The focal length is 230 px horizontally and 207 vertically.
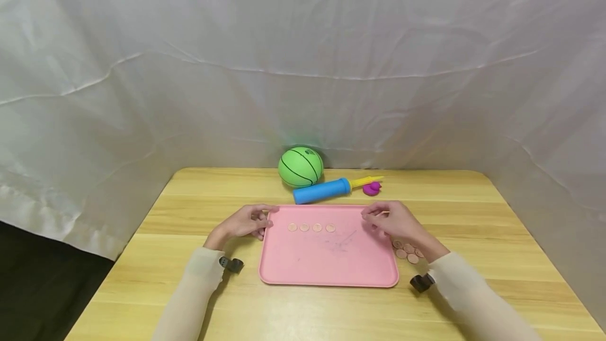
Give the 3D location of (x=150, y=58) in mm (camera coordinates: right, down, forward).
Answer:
(-315, -256, 468)

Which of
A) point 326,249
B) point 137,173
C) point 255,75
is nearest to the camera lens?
point 255,75

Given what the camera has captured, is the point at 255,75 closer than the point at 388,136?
Yes

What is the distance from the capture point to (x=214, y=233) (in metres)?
0.498

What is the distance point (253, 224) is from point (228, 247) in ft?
0.340

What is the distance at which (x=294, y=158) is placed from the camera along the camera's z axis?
24.39 inches

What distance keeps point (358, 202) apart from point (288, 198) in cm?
20.6

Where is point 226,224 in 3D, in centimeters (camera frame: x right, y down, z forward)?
(-17.2, 13.6, 51.5)

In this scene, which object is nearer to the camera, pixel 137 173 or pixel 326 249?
pixel 326 249

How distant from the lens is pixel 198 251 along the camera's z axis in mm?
458

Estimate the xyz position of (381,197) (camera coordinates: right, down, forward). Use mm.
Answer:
(234, 88, 668)

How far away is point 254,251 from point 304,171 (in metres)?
0.257

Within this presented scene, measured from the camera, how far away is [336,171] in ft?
2.501

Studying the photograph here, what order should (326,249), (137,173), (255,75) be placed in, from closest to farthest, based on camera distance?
(255,75)
(326,249)
(137,173)

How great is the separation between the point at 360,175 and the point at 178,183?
0.587 metres

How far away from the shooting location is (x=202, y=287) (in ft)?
1.431

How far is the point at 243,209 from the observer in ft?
1.837

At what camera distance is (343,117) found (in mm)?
567

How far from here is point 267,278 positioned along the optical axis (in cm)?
50.5

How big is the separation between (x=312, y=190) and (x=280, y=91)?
30.3 cm

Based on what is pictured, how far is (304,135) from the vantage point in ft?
2.117

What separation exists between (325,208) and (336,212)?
0.035m

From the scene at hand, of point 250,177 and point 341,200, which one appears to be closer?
point 341,200
